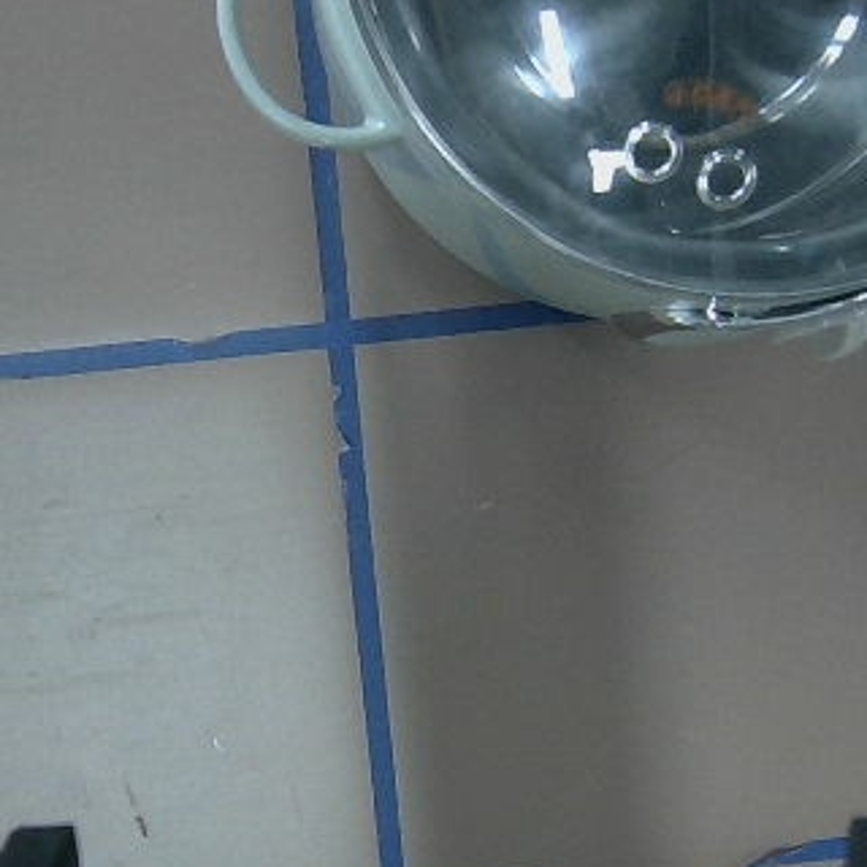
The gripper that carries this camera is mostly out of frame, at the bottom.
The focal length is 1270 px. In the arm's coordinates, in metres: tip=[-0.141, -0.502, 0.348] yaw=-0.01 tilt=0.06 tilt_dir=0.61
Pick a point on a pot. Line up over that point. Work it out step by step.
Pot: pixel (705, 120)
Where the gripper would land: (375, 495)
Gap right in the picture ≈ 0.115 m
Gap up in the picture ≈ 0.134 m
Picture right, in the arm's axes = (cos(yaw), sin(yaw)) = (cos(-0.01), sin(-0.01)) = (1.000, -0.010)
Picture up, in the arm's axes = (-sin(yaw), cos(yaw)) = (0.010, 1.000)
Move = gap right × picture right + gap up × picture up = 0.115 × (1.000, -0.010) + 0.134 × (0.010, 1.000) = (0.116, 0.133) m
Goal = tip + move = (-0.141, -0.502) + (0.116, 0.133) = (-0.025, -0.369) m
Length of the move = √(0.116² + 0.133²) = 0.176 m
Lined up before the move (within 0.02 m)? 0.176 ≥ 0.02, so no
